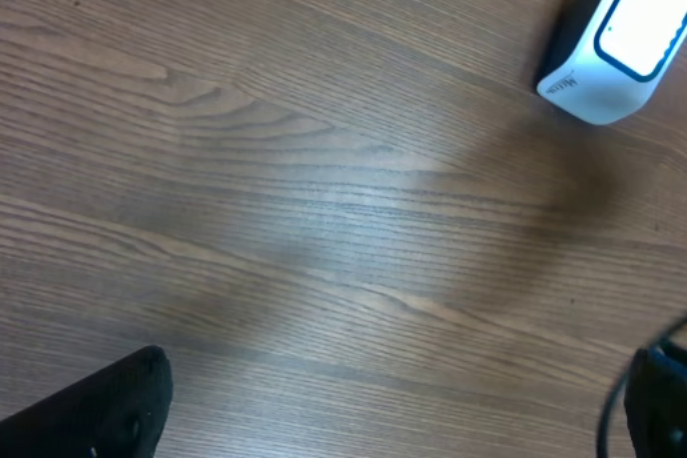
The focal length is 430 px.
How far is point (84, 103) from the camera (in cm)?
31.2
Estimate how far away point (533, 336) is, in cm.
41.9
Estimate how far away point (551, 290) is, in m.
0.426
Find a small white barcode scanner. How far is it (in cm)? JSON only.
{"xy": [626, 20], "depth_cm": 36.3}
